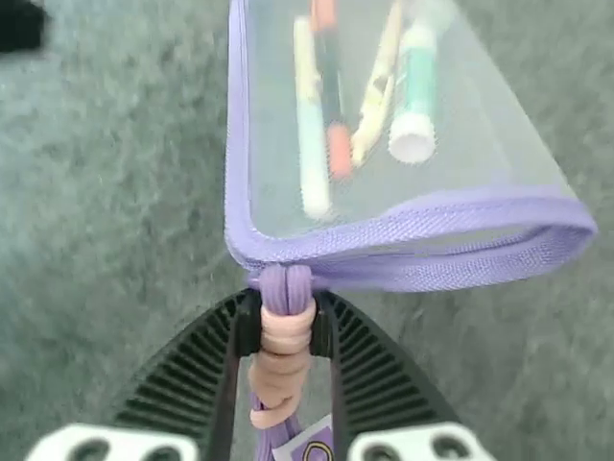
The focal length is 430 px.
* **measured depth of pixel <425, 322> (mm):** 237
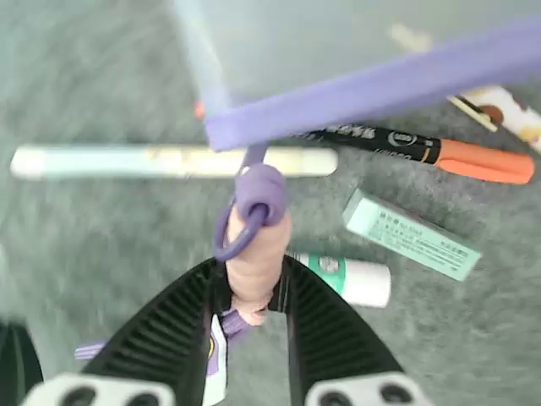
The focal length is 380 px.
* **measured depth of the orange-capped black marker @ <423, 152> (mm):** 159
